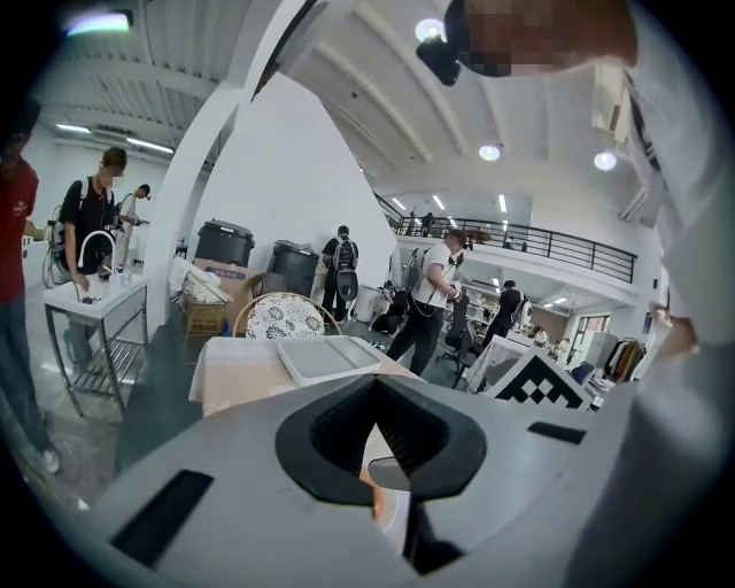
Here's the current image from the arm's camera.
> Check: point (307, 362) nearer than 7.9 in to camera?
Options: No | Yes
No
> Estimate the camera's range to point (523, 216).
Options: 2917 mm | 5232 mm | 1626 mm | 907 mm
5232 mm
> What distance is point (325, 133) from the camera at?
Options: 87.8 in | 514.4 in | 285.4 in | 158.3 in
87.8 in
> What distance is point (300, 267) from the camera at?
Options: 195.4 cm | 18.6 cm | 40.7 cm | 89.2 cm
195.4 cm
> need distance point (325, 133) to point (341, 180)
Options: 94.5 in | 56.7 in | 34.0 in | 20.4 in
34.0 in
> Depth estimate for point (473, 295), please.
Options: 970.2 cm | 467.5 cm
467.5 cm
